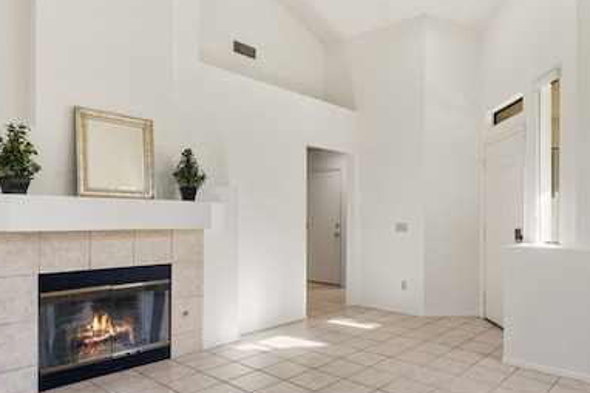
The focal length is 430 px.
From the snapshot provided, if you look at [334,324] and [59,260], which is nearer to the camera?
[59,260]

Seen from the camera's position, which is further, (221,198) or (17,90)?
(221,198)

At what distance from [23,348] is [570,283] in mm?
4049

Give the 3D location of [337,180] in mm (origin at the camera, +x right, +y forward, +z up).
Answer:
(805, 7783, 279)

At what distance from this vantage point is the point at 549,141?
376 centimetres

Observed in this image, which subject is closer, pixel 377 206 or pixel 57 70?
pixel 57 70

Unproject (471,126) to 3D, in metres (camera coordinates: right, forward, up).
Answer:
(2.25, 5.27, 0.88)

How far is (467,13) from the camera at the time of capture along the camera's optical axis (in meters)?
5.13

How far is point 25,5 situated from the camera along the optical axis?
3.60 metres

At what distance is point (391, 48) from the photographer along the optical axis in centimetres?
569

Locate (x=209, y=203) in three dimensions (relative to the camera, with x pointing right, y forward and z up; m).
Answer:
(-0.75, 4.10, -0.07)

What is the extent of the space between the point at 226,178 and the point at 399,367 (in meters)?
2.51

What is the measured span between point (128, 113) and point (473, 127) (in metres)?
3.88

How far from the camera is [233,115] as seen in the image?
4654 mm

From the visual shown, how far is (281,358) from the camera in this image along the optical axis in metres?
3.84

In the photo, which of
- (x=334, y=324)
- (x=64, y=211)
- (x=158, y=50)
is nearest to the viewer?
(x=64, y=211)

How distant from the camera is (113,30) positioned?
388cm

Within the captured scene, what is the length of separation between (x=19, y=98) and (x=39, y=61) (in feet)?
1.03

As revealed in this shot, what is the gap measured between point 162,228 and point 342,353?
6.33 feet

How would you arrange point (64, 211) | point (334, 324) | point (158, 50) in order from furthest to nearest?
point (334, 324) → point (158, 50) → point (64, 211)

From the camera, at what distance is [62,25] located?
3616mm

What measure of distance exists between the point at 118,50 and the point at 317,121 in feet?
7.82

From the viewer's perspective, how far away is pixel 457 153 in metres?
5.26
